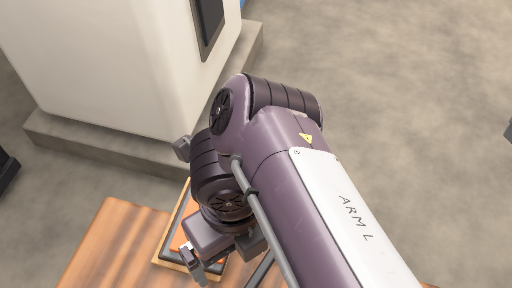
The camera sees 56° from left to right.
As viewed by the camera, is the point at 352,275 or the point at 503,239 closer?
the point at 352,275

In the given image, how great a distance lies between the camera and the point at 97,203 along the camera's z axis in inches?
71.54

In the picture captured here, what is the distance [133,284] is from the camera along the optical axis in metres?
0.776

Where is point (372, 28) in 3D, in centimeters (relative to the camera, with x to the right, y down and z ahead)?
(55.3, -54.8, 229.0)

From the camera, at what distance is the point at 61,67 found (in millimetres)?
1580

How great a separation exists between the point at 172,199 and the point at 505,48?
63.48 inches

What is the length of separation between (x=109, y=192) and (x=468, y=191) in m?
1.340

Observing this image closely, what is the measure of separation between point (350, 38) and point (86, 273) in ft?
5.841

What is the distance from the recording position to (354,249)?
26.7 cm

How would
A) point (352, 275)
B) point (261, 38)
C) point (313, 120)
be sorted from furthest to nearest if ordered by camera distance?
point (261, 38) > point (313, 120) > point (352, 275)

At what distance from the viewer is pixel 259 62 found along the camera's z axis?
2.198 m

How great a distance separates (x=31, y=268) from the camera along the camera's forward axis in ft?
5.516

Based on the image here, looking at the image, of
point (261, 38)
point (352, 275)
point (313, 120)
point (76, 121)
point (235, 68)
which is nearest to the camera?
point (352, 275)

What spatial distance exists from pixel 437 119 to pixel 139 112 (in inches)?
46.42

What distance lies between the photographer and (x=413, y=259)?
5.355 ft

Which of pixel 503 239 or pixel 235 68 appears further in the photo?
pixel 235 68

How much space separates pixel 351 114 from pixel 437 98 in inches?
14.71

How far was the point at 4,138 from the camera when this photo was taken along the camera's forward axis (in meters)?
2.018

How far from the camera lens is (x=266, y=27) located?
2330 millimetres

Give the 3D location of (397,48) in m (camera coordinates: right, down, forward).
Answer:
(0.647, -0.436, 2.206)

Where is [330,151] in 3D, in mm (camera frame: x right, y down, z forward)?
(54, 5, 352)

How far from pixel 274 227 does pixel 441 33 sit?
219.1cm

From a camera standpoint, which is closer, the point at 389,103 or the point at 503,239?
the point at 503,239
